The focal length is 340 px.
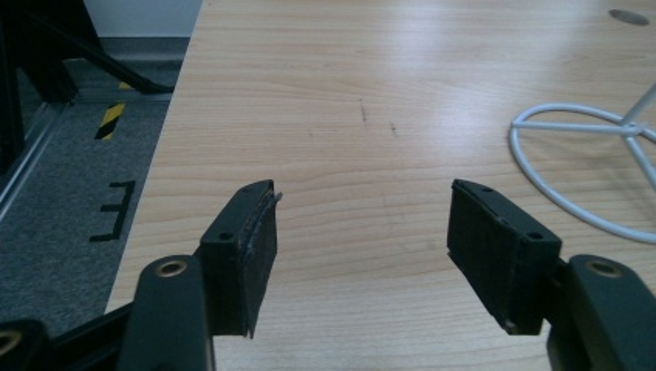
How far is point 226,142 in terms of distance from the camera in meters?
0.235

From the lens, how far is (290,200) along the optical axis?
0.677ft

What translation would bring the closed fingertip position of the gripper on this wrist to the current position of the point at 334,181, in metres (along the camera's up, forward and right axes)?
(0.010, 0.105, -0.005)

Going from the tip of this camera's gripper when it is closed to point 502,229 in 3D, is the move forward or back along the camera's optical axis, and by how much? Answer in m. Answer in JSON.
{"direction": "back", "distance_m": 0.038}

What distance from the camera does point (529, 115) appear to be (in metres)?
0.277

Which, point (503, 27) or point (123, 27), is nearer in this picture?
point (503, 27)

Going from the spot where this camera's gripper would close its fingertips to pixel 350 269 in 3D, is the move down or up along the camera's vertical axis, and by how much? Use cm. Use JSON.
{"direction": "down", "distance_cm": 3.7}

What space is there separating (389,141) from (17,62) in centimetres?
134.2

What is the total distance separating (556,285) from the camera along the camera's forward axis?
6.7cm

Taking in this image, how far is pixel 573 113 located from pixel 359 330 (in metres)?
0.268

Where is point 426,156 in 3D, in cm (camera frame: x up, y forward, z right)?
(2.1, 23.9, 7.0)

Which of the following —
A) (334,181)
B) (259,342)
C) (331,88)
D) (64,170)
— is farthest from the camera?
(64,170)

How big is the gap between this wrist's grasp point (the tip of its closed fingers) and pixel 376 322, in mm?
77

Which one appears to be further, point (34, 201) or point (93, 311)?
point (34, 201)

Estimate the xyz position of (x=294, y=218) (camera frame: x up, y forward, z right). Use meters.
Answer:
(-0.019, 0.198, -0.020)

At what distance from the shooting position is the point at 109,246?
2.783 ft

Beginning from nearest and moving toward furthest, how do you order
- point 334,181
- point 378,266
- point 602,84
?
point 378,266
point 334,181
point 602,84

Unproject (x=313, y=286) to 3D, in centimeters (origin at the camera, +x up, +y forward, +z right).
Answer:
(-5.2, 17.1, -0.8)

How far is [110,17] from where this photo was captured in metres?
1.243

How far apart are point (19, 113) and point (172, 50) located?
548mm

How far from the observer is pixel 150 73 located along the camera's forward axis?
4.239 feet

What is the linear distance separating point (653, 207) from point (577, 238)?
0.071 meters

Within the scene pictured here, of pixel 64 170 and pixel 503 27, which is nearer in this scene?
pixel 503 27

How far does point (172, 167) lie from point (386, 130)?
0.501ft

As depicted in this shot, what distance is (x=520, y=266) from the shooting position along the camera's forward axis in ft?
0.231

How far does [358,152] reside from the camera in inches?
9.37
